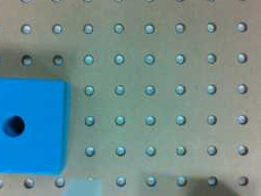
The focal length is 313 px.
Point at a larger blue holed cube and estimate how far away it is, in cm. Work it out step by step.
Pixel: (14, 124)
Edge pixels: (14, 172), (18, 79)
Size in pixels = sqrt((18 - 14)**2 + (172 - 79)**2) = 93 px
Physical size ~ 6.7 cm
Depth = focal length * physical size / size in pixels = 313 * 6.7 / 93 = 22.5 cm
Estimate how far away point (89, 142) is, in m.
0.260
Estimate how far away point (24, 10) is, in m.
0.260
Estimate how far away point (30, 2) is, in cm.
25.9
